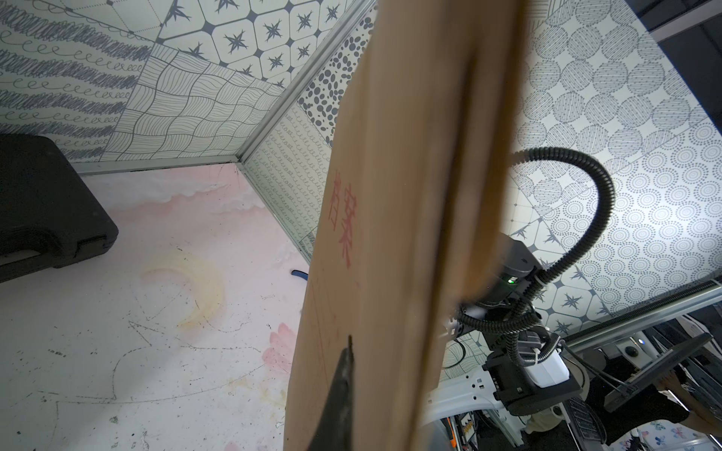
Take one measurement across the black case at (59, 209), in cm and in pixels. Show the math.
True size ≈ 17.7 cm
Opposite edges: (59, 149), (59, 267)
Size in the image = 267 - 149 = 118 px
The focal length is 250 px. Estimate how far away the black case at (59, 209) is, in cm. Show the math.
Distance = focal length · true size / size in the image = 250 · 17.7 / 118 = 37.5 cm
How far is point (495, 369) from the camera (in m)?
0.47
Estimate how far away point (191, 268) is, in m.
0.52
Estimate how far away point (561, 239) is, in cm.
64.8
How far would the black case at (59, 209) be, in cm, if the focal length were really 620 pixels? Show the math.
Distance = focal length · true size / size in the image = 620 · 17.7 / 118 = 93.0 cm
